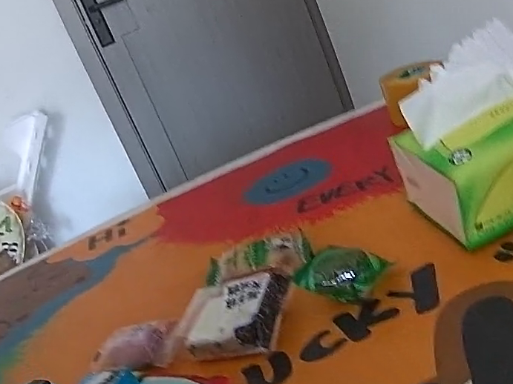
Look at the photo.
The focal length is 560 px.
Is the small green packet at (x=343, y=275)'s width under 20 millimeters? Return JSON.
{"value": false}
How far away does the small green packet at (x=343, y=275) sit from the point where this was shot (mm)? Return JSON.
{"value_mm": 330}
